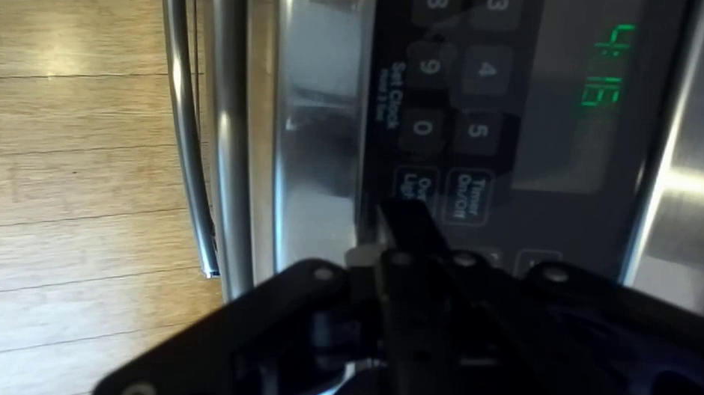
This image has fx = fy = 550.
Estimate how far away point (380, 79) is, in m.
0.165
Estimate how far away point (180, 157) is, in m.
0.614
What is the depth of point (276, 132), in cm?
17.1
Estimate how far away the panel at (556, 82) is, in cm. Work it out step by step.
Physical size ≈ 9.1 cm
Endpoints: (374, 65), (669, 94)
Size in pixels = √((669 − 374)² + (94 − 65)²) = 296 px
Depth = focal length × physical size / size in pixels = 550 × 9.1 / 296 = 16.9 cm
